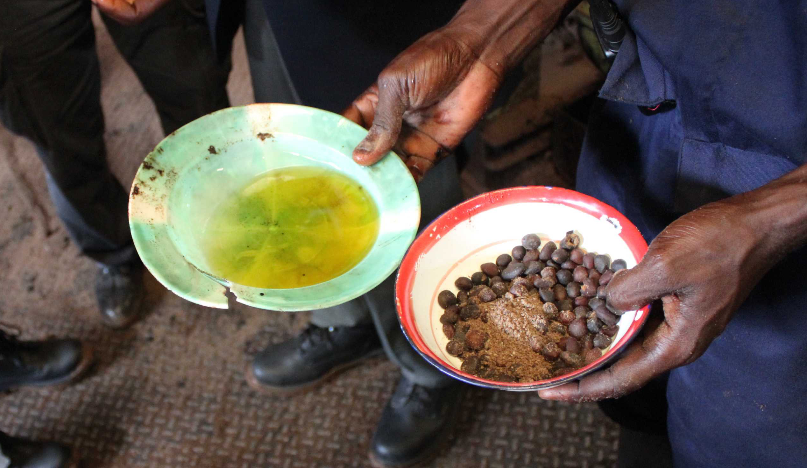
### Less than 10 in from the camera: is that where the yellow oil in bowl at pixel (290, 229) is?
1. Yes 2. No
2.

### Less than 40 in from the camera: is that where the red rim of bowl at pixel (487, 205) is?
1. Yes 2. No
1.

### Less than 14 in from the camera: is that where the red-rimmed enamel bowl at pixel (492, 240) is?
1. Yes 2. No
2.

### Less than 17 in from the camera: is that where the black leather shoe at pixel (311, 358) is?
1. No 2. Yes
1.

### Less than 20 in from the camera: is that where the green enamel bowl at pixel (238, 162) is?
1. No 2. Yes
1.

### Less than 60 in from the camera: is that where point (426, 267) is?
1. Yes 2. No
1.

